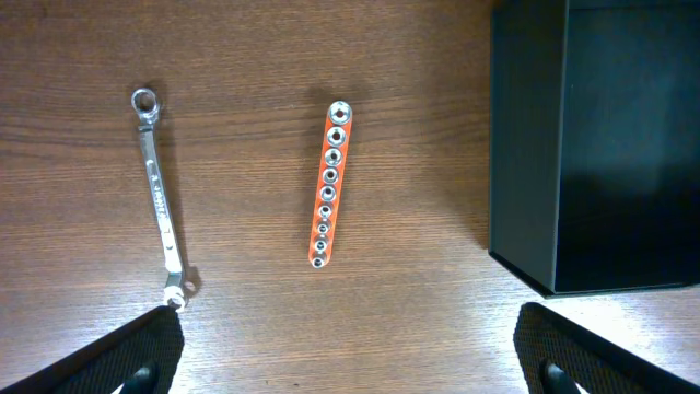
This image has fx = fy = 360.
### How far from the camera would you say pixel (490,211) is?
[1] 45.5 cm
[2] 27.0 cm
[2] 27.0 cm

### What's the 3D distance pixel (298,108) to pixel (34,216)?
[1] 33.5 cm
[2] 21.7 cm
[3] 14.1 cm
[2] 21.7 cm

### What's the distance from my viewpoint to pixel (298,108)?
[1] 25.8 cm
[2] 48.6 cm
[1] 25.8 cm

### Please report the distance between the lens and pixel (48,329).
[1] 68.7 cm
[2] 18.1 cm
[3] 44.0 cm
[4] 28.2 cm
[4] 28.2 cm

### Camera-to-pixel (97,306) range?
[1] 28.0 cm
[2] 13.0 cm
[1] 28.0 cm

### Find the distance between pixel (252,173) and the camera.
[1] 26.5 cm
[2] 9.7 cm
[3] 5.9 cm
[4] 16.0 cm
[1] 26.5 cm

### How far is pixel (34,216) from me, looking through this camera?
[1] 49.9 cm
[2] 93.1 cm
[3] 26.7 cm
[3] 26.7 cm

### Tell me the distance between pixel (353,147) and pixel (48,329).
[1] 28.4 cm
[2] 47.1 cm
[1] 28.4 cm

